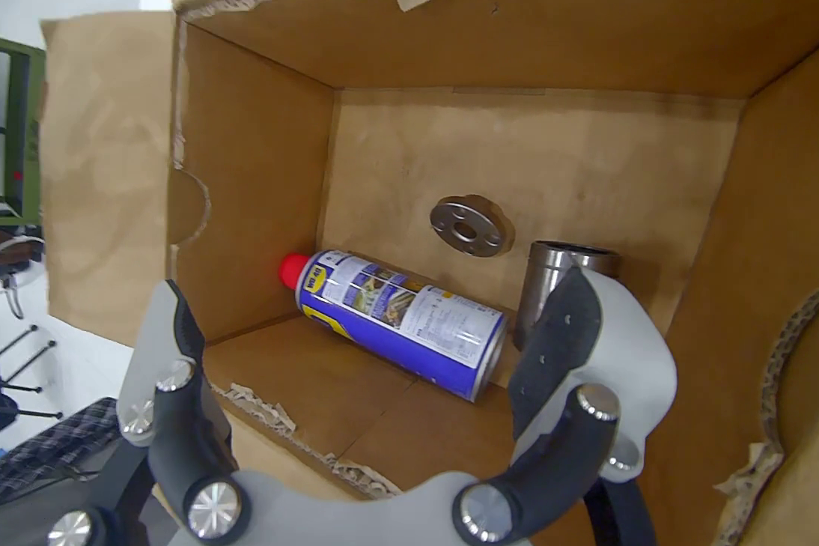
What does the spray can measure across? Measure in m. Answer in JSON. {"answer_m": 0.064}
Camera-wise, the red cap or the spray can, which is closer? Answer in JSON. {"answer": "spray can"}
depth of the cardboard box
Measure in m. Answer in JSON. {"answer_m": 0.146}
